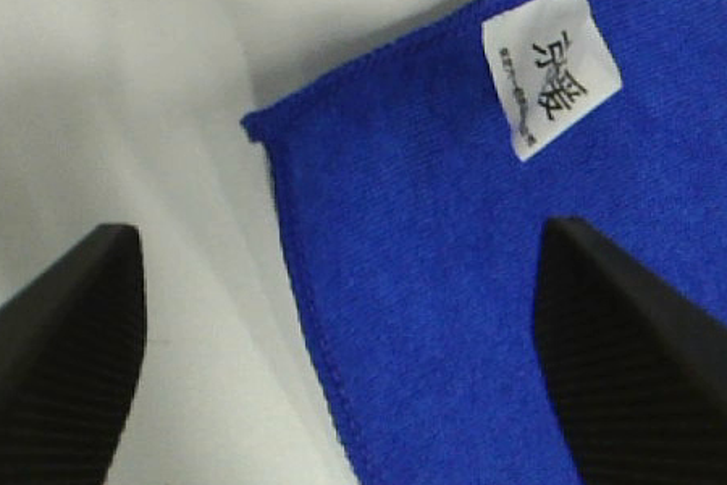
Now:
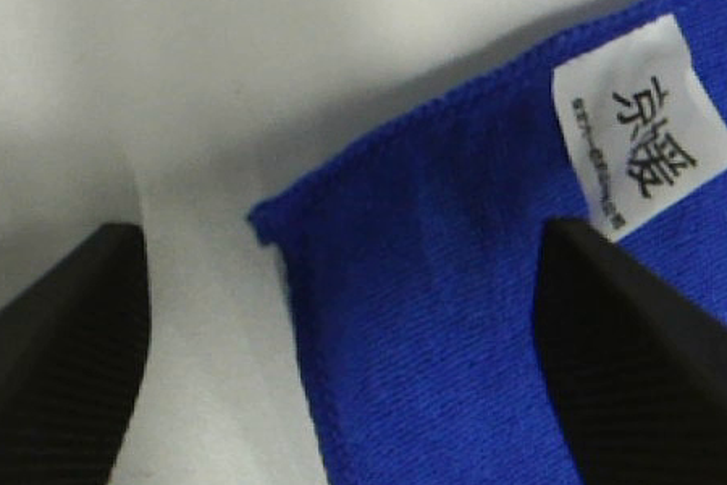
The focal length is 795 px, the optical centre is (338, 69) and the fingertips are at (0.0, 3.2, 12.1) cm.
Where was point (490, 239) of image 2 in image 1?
[436, 159]
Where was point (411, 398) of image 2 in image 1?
[373, 287]
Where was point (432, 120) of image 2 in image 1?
[385, 61]
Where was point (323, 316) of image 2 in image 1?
[302, 212]
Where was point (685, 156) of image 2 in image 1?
[579, 86]
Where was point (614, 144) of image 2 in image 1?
[532, 83]
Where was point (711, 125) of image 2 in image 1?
[606, 66]
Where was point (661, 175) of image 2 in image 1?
[561, 102]
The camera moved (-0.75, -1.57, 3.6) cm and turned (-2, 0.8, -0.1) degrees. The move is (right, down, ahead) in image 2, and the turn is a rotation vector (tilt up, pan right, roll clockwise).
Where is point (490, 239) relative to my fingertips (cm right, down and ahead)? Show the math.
In image 1: (436, 159)
Lens distortion: small
Without the rotation = (436, 159) rotated by (2, -0.8, 0.1) degrees = (424, 131)
Shift in y = 131 − 239 = -108 px
Pixels from centre = 131 − 69 = 62 px
Depth = (focal length × move down − pixels from centre × move ahead) ÷ shift = (795 × (-1.57) − 62 × 3.6) ÷ (-108) = (-1248.15 − 223.2) ÷ (-108) = -1471.35 ÷ (-108) = 13.6 cm
Right of the camera = (x − centre x) × depth ÷ focal length = (490 − 338) × 13.6 ÷ 795 = 2.6 cm
Down from the camera = (y − centre y) × depth ÷ focal length = (239 − 69) × 13.6 ÷ 795 = 2.9 cm
Offset = (right, down, depth) − fingertips = (2.6, 2.9, 13.6) − (0.0, 3.2, 12.1) = (2.6, -0.3, 1.5) cm
Between the fingers? maybe
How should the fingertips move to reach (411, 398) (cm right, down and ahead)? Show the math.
In image 1: (373, 287)
Lens distortion: small
Without the rotation = (373, 287) rotated by (2, -0.8, 0.1) degrees = (361, 257)
Shift in y = 257 − 398 = -141 px
Pixels from centre = 257 − 69 = 188 px
Depth = (focal length × move down − pixels from centre × move ahead) ÷ shift = (795 × (-1.57) − 188 × 3.6) ÷ (-141) = (-1248.15 − 676.8) ÷ (-141) = -1924.95 ÷ (-141) = 13.7 cm
Right of the camera = (x − centre x) × depth ÷ focal length = (411 − 338) × 13.7 ÷ 795 = 1.3 cm
Down from the camera = (y − centre y) × depth ÷ focal length = (398 − 69) × 13.7 ÷ 795 = 5.7 cm
Offset = (right, down, depth) − fingertips = (1.3, 5.7, 13.7) − (0.0, 3.2, 12.1) = (1.3, 2.5, 1.6) cm
Between the fingers? no
